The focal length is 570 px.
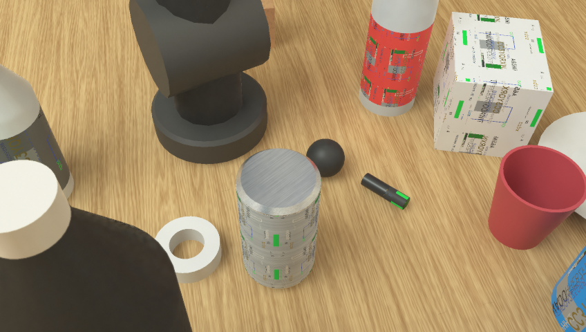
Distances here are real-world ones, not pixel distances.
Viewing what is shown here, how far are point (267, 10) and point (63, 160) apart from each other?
29.1 cm

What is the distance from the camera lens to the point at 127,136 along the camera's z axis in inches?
24.58

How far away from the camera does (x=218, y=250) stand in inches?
20.20

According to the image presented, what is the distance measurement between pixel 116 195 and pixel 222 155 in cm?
11.4

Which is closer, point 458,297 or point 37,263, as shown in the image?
point 37,263

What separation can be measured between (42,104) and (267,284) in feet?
1.151

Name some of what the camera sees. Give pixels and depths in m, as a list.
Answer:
- ball [327,156]: 0.563 m
- can [278,216]: 0.419 m
- cup [538,187]: 0.545 m
- battery [385,191]: 0.566 m

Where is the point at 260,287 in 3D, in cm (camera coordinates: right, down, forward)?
(-2.9, 10.9, 51.1)

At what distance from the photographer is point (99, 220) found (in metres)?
0.229

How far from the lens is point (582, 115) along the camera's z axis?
633 millimetres

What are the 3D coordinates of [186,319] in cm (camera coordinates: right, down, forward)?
(-5.2, 7.4, 27.5)

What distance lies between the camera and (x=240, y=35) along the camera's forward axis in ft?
1.681

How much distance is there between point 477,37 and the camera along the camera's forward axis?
586 mm

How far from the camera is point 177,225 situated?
1.735 feet

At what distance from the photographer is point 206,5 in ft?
1.595

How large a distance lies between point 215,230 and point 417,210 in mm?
200

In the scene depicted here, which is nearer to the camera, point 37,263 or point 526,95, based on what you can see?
point 37,263

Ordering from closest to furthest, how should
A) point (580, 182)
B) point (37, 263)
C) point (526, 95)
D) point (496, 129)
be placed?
point (37, 263) < point (580, 182) < point (526, 95) < point (496, 129)
